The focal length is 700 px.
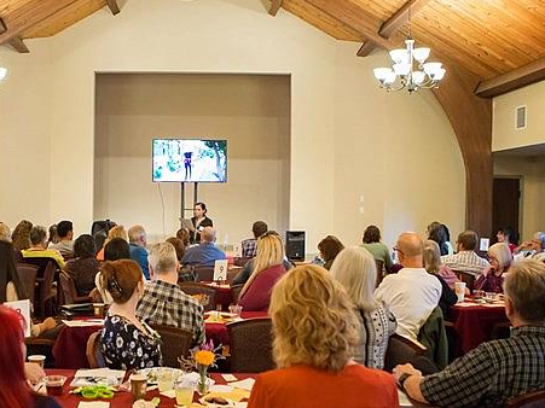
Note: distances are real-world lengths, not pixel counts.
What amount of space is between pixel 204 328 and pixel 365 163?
896cm

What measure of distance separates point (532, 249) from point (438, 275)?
3.13m

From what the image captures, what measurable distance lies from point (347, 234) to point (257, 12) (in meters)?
4.24

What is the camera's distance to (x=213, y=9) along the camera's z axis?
40.8ft

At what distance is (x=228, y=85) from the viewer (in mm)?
13445

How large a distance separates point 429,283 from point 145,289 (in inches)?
72.4

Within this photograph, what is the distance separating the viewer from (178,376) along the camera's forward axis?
9.63 feet

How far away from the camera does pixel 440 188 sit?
12.9 metres

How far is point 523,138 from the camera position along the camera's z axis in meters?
10.9

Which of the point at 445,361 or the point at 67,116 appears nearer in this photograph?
the point at 445,361

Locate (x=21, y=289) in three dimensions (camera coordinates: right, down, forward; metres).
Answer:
(-1.75, 0.59, 4.72)

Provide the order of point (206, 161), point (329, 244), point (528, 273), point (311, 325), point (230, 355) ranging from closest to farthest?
1. point (311, 325)
2. point (528, 273)
3. point (230, 355)
4. point (329, 244)
5. point (206, 161)

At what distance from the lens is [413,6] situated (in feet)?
32.2

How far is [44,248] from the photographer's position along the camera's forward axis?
756 cm

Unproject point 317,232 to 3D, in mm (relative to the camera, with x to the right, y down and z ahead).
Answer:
(777, 507, 12603)

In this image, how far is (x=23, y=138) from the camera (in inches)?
472

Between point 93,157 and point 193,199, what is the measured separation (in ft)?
6.78

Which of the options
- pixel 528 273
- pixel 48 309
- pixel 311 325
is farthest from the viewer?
pixel 48 309

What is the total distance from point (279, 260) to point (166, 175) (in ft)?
26.2

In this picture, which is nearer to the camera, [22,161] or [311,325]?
[311,325]

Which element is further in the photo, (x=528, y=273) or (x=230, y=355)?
(x=230, y=355)

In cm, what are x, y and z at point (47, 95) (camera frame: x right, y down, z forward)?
(-396, -191, 1209)

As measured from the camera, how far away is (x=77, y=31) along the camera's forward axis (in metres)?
12.2
